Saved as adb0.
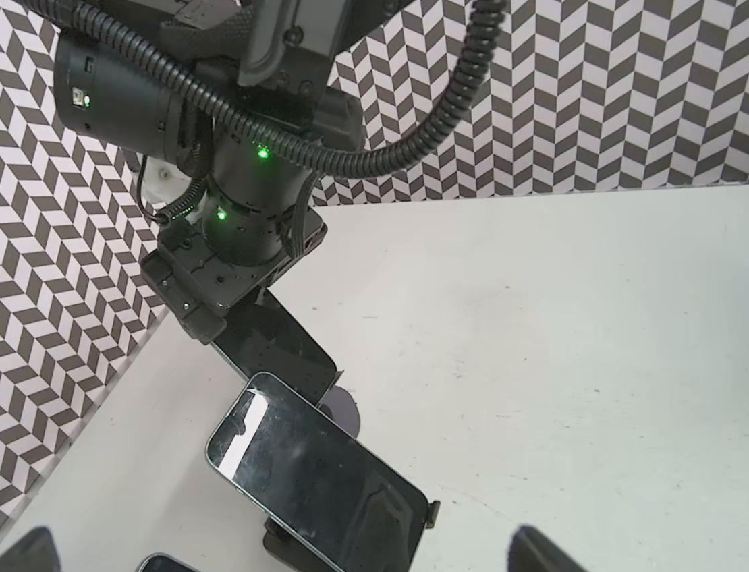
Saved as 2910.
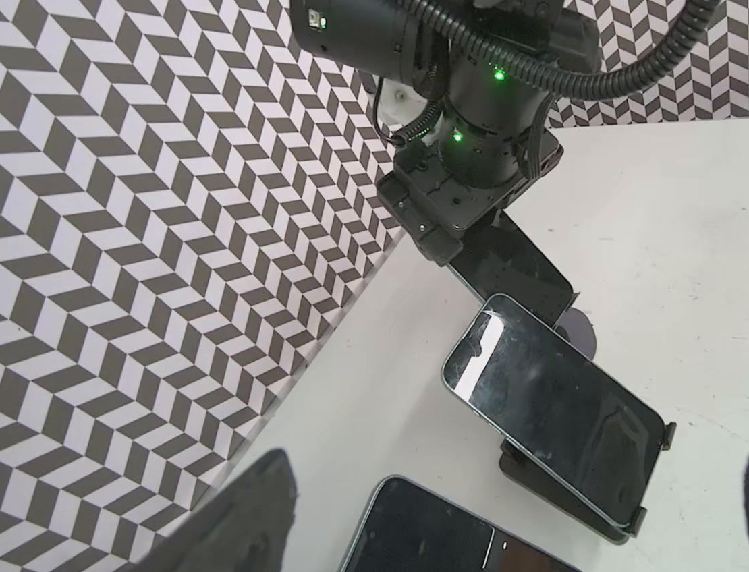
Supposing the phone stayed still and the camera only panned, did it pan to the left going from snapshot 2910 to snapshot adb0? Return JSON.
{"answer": "no"}

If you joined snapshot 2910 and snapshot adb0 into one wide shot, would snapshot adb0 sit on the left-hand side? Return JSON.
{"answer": "no"}

